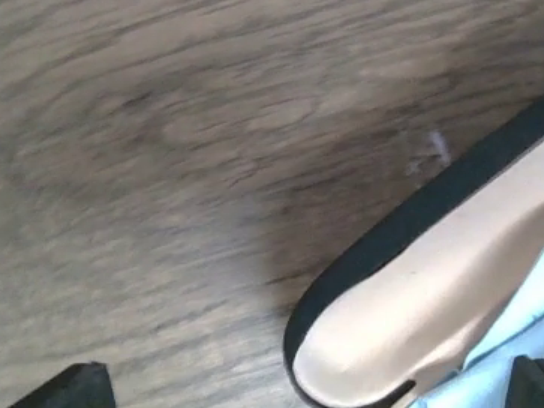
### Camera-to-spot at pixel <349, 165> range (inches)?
Seen from the camera, the spot at pixel <349, 165> lies at a depth of 7.2 inches.

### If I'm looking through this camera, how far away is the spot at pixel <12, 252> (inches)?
Along the camera's viewing axis, the spot at pixel <12, 252> is 6.9 inches out.

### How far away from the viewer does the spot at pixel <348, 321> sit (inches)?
The picture puts the spot at pixel <348, 321> at a depth of 6.2 inches.

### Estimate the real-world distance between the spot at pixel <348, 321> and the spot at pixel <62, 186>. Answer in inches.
The estimated distance from the spot at pixel <62, 186> to the spot at pixel <348, 321> is 3.6 inches.

